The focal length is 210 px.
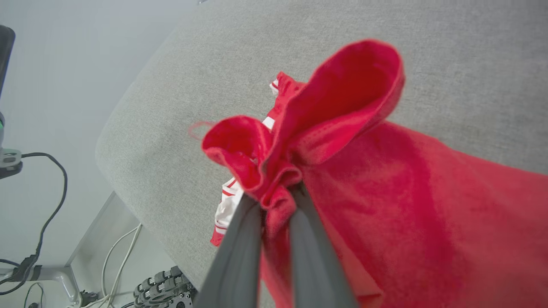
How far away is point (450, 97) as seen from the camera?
173 mm

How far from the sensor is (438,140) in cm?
15.8

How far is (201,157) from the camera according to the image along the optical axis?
0.28m

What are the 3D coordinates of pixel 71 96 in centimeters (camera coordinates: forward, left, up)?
(62.3, 62.5, 17.4)

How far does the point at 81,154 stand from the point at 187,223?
29.05 inches

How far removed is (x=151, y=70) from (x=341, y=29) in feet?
1.38

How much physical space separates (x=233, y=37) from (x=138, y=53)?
1.671 feet

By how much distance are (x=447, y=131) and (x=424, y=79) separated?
57mm

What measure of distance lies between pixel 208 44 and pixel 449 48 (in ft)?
1.21

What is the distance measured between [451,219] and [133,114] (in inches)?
19.82

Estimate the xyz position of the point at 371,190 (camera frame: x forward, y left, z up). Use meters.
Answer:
(0.164, -0.077, -0.030)

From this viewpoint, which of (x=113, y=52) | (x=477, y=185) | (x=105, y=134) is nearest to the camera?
(x=477, y=185)

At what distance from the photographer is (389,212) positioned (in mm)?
156

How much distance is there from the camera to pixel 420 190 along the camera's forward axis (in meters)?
0.15

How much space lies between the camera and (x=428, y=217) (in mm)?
145

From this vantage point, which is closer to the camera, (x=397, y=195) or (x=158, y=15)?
(x=397, y=195)

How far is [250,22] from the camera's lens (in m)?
0.37

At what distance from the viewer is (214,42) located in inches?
15.24

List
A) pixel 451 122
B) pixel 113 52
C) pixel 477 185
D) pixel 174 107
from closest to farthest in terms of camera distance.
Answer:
pixel 477 185 < pixel 451 122 < pixel 174 107 < pixel 113 52

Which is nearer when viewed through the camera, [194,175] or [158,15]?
[194,175]

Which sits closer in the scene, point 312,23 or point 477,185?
point 477,185

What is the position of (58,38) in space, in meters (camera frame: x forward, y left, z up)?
(0.544, 0.593, 0.314)

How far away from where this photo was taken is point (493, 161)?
142 mm
